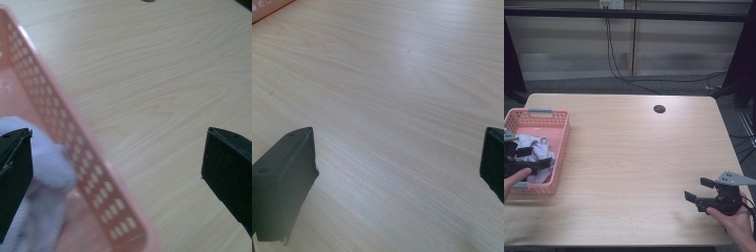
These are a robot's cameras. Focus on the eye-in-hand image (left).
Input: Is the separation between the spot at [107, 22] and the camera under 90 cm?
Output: yep
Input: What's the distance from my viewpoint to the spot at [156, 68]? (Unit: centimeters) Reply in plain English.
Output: Roughly 38.6 cm from the viewpoint.
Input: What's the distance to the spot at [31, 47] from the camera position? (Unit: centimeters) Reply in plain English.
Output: Depth: 21.9 cm.
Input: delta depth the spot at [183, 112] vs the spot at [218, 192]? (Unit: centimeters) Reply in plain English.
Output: Around 25.4 cm, I think.
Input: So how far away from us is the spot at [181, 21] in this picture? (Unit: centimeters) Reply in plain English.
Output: Its depth is about 49.5 cm.
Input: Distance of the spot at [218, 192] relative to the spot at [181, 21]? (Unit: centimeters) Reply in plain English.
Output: approx 47.7 cm
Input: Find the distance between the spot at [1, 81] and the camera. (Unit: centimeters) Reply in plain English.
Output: Its depth is about 28.1 cm.
